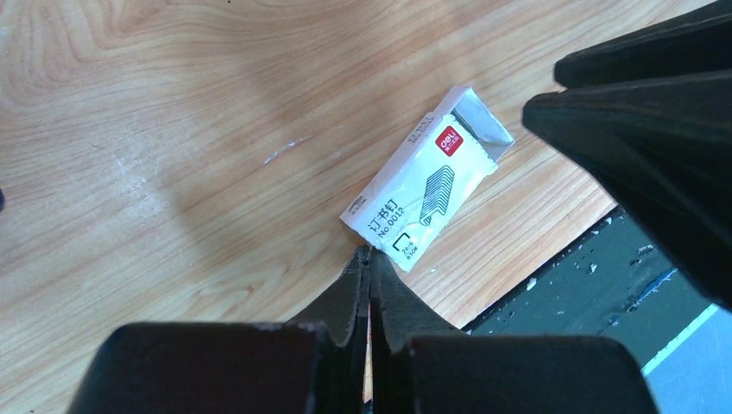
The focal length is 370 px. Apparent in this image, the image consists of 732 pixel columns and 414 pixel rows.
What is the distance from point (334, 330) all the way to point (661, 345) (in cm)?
27.3

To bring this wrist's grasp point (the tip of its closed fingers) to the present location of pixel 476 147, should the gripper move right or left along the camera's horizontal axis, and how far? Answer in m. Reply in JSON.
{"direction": "right", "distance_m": 0.040}

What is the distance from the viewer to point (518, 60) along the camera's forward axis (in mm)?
159

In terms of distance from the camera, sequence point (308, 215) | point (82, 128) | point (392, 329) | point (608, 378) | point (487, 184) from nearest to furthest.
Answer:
point (608, 378) → point (392, 329) → point (82, 128) → point (308, 215) → point (487, 184)

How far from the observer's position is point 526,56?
0.160m

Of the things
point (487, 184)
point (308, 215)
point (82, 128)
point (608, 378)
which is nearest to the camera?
point (608, 378)

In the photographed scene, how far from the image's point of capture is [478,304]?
7.22 inches

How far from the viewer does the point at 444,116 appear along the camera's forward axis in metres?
0.132

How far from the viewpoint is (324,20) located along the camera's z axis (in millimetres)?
127

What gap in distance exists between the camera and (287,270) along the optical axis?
143 mm

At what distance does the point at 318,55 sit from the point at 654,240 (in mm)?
121

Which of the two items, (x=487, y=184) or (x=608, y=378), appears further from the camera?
(x=487, y=184)

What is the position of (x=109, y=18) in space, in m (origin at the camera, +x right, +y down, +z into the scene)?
(-0.075, -0.055, 0.105)

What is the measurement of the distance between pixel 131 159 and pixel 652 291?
0.281 m

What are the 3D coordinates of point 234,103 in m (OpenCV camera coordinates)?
(-0.046, -0.035, 0.123)

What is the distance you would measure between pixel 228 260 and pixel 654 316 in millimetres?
258

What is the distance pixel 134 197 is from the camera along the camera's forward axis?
0.388ft

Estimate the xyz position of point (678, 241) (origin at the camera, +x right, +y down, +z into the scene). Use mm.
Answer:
(86, 9, 103)

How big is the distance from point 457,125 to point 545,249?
0.321 feet

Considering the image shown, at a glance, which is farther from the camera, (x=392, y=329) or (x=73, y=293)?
(x=73, y=293)

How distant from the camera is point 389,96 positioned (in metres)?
0.142

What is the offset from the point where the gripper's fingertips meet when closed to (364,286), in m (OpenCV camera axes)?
(-0.001, 0.003, -0.047)

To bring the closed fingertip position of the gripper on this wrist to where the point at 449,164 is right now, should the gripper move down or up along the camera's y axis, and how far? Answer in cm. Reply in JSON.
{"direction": "up", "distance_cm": 3.4}

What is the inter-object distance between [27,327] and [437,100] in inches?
6.31

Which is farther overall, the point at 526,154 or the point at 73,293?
the point at 526,154

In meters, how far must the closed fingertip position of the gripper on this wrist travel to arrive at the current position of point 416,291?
0.034

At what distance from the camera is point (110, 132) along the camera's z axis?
0.112 m
